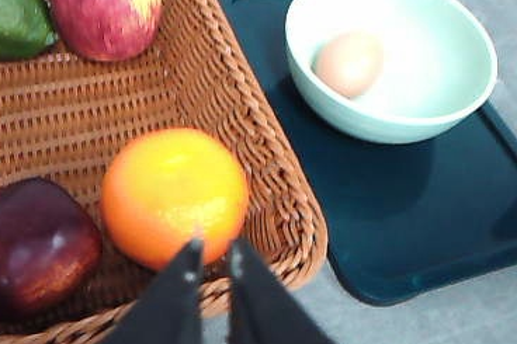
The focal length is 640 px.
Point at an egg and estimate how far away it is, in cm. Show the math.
Location: (349, 65)
Edges: (330, 40), (373, 83)
Span in pixels = √((373 − 330)² + (83 − 40)²) = 61 px
True span ≈ 4.3 cm
Depth = focal length × true span / span in pixels = 640 × 4.3 / 61 = 45.1 cm
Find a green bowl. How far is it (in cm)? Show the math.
Location: (395, 59)
Edges: (287, 56), (496, 56)
Span in pixels = 496 − 287 = 209 px
True span ≈ 13.8 cm
Depth = focal length × true span / span in pixels = 640 × 13.8 / 209 = 42.3 cm
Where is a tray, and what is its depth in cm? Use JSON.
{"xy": [429, 198], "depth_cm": 41.0}
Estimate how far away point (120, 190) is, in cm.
31.5
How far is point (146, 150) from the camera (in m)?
0.324
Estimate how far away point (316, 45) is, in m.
0.449
